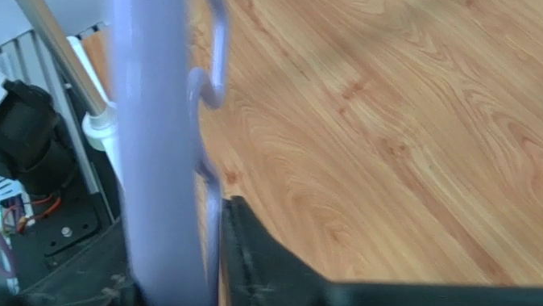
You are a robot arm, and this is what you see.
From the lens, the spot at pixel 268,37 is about 673 millimeters away.
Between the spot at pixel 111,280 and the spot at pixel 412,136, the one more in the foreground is the spot at pixel 111,280.
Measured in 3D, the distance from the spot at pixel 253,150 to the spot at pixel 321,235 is 126 millimeters.
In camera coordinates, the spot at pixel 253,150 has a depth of 580 millimeters.
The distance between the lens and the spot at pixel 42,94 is 514 millimeters.
